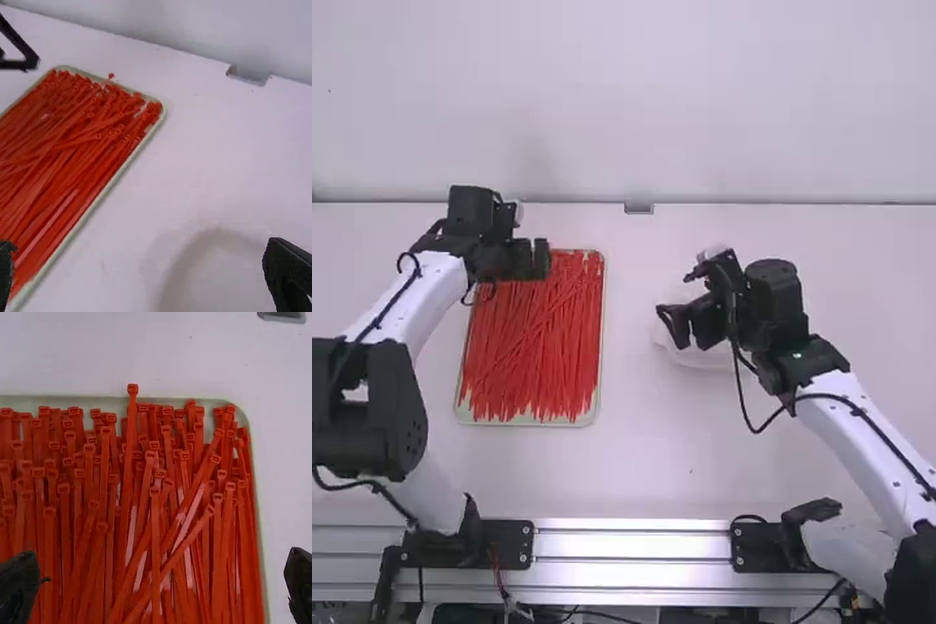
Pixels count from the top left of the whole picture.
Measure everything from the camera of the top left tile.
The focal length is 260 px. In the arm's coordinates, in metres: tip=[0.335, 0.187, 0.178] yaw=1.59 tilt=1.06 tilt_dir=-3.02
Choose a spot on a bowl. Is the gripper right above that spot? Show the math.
Bowl: at (211, 269)
Where the gripper would land: (176, 307)
Gap right in the picture ≈ 0.040 m
Gap up in the picture ≈ 0.035 m
Picture right, in the arm's axes = (cos(yaw), sin(yaw)) = (cos(1.59), sin(1.59)) = (-0.019, 1.000)
Picture up, in the arm's axes = (-sin(yaw), cos(yaw)) = (-1.000, -0.019)
Move = gap right × picture right + gap up × picture up = 0.040 × (-0.019, 1.000) + 0.035 × (-1.000, -0.019) = (-0.036, 0.039) m
Goal = tip + move = (0.335, 0.187) + (-0.036, 0.039) = (0.299, 0.226) m
Distance to move = √((-0.036)² + 0.039²) = 0.053 m
Lined up (within 0.02 m)? 0.053 ≥ 0.02, so no
